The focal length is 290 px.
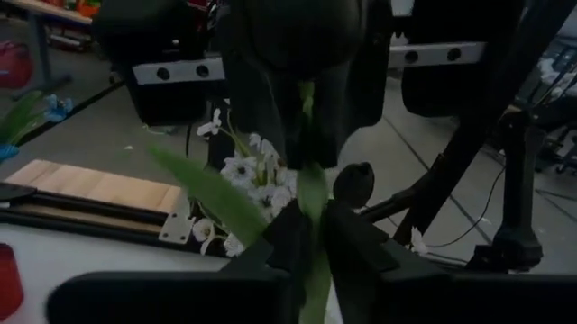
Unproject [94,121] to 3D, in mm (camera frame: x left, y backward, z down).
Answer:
(1654, -2439, -369)

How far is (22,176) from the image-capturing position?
0.562 m

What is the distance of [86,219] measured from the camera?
1.688ft

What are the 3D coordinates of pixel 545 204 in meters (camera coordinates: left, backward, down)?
(-2.920, -3.303, 0.458)

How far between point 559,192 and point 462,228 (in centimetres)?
221.4

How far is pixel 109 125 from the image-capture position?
2.435 meters

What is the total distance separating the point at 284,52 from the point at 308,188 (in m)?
0.045

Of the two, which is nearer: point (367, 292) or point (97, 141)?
point (367, 292)

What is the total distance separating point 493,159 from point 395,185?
8.624 ft

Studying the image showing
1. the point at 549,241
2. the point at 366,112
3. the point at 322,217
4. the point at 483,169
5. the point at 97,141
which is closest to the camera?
the point at 322,217

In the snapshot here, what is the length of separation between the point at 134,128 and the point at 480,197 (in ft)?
11.519

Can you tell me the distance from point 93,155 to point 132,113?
799 millimetres

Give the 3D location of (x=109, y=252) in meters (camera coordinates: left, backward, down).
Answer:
(0.304, -0.487, 0.148)

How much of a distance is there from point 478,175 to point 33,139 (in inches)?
177.34

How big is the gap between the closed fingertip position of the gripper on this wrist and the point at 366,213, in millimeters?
427

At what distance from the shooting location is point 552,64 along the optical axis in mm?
3597

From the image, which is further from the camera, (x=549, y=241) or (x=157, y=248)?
(x=549, y=241)

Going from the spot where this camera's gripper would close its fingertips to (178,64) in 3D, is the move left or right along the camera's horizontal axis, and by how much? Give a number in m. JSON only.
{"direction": "left", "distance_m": 0.066}

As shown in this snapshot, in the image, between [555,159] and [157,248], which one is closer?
[157,248]

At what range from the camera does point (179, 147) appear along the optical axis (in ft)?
8.059

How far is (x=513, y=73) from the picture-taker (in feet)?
1.257

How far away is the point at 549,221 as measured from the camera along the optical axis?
293.8 cm

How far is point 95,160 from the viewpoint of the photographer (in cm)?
199.3

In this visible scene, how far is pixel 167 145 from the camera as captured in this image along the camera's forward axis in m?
2.439

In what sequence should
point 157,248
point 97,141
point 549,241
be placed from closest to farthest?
point 157,248
point 97,141
point 549,241

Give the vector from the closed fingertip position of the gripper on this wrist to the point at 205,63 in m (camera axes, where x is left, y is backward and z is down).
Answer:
(0.052, -0.033, -0.069)

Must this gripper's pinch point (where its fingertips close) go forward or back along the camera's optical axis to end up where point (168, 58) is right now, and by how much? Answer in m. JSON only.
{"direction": "forward", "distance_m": 0.038}
